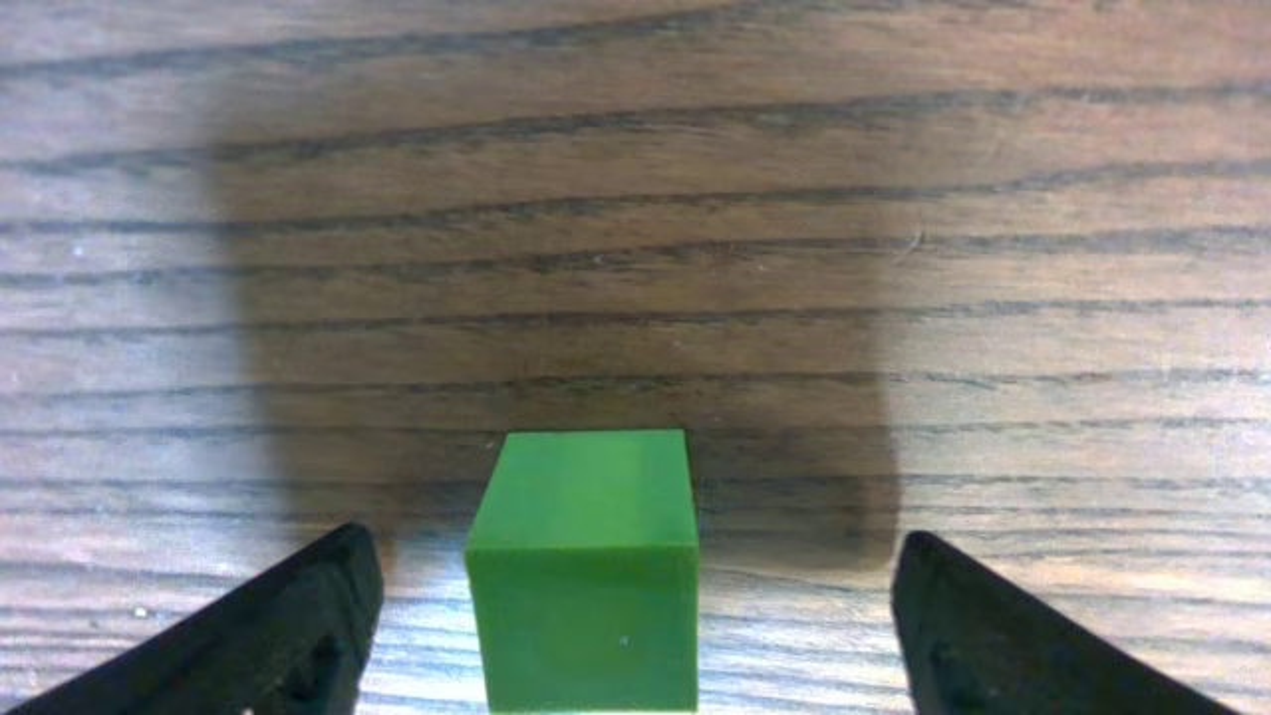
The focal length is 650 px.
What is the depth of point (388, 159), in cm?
8.4
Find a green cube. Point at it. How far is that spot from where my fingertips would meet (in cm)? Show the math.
Where the fingertips would meet: at (634, 564), depth ≈ 9.9 cm
Green cube: at (580, 555), depth ≈ 7.1 cm
Forward = object depth − fingertip depth = 7.1 − 9.9 = -2.8 cm
Right of the fingertips ≈ -0.6 cm
Down from the fingertips ≈ -1.0 cm
Total distance = √(forward² + right² + down²) = √((-2.8)² + (-0.6)² + (-1.0)²) = 3.0 cm
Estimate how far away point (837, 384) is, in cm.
9.4
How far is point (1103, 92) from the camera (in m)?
0.079
